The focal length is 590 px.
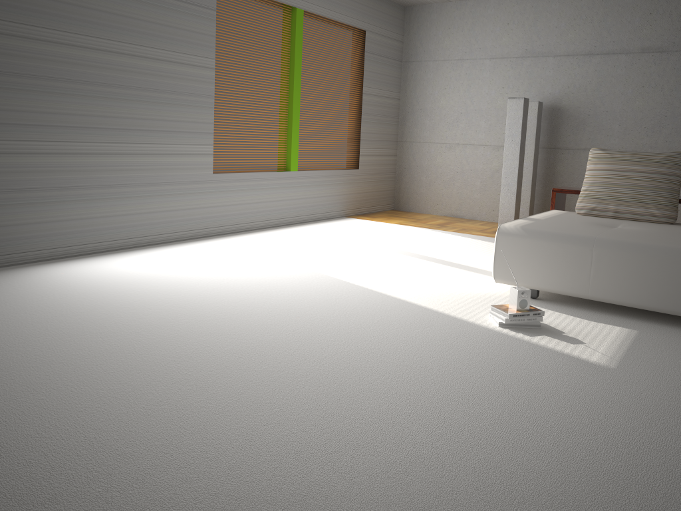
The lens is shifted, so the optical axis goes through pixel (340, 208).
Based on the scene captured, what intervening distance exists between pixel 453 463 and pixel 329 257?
3434 mm

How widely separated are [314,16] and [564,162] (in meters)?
3.81

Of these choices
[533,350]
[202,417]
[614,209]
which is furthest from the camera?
[614,209]

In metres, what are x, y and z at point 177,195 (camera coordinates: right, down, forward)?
(-1.60, -0.13, 5.78)

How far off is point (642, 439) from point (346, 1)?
262 inches

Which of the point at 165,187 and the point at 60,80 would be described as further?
the point at 165,187

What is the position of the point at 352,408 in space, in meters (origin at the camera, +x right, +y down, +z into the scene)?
(0.05, 0.82, 2.41)

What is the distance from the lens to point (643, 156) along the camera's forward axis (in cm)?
511

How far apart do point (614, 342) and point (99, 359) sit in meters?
2.80

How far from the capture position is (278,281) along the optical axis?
4433 millimetres

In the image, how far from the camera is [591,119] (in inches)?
300

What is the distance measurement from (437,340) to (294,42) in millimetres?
4718

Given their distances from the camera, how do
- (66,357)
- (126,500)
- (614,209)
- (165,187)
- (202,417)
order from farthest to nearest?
(165,187) → (614,209) → (66,357) → (202,417) → (126,500)

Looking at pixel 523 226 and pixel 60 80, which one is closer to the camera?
pixel 523 226

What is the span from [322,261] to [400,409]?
2847 mm

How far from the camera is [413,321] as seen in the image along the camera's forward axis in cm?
362

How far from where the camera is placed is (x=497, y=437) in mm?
2225

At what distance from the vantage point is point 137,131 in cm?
532

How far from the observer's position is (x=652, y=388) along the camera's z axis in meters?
2.76

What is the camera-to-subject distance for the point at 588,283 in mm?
3967

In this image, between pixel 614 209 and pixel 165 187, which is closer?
pixel 614 209

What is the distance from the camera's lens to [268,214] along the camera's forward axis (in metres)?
6.91

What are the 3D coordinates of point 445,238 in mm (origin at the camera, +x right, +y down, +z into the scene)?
(1220, 348, 6805)
